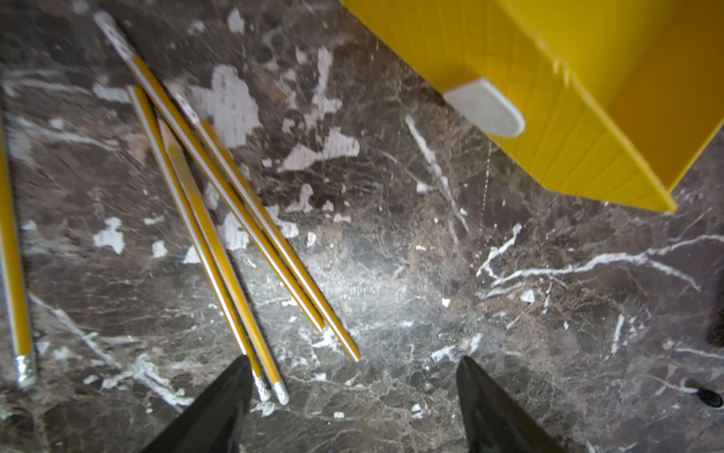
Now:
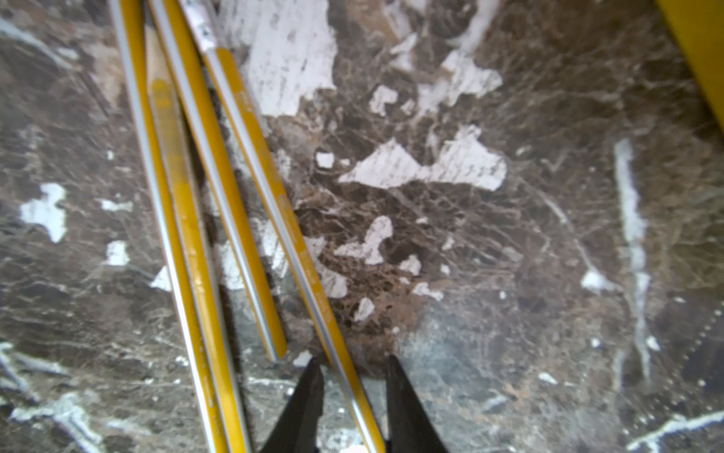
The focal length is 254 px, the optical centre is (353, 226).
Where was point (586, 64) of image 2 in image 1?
[378, 86]
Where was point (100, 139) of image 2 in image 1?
[138, 184]
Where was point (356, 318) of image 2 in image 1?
[308, 245]
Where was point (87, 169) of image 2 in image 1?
[132, 203]
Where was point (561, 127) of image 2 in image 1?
[377, 117]
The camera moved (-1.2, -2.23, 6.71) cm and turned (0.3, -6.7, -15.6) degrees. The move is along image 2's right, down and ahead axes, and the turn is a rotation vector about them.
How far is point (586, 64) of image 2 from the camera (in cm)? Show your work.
Match in image 1: (378, 86)
Lens distortion: small, but non-square pixels can throw off triangulation
Depth by eye: about 6.2 cm
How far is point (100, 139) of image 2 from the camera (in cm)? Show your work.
Match in image 1: (138, 184)
Lens distortion: small
Corrected for the turn = (138, 184) rotated by (-0.3, 6.7, 15.6) degrees = (201, 141)
Shift in x = 201 - 100 = 101 px
Pixels from centre = 201 - 353 = -152 px
Depth = (focal length * move right - pixels from centre * move ahead) / shift = (254 * (-1.2) - (-152) * 6.71) / 101 = (-304.8 - (-1019.92)) / 101 = 715.12 / 101 = 7.1 cm
